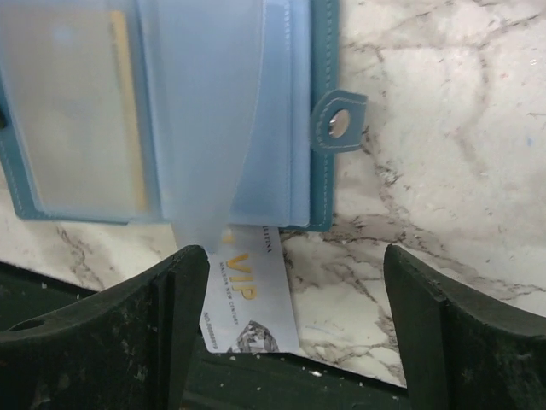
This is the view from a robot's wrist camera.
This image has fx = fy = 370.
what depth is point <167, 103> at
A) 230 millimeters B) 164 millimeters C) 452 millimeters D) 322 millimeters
B
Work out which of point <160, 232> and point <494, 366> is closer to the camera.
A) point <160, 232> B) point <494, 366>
B
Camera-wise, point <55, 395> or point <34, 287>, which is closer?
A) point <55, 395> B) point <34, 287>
A
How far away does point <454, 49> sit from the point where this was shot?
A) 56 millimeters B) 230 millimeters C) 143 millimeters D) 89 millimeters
C
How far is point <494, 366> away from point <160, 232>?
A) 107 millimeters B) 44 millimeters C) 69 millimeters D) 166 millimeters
D
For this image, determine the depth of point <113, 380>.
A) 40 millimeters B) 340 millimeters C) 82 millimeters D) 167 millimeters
C
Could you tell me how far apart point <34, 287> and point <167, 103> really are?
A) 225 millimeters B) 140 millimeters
B
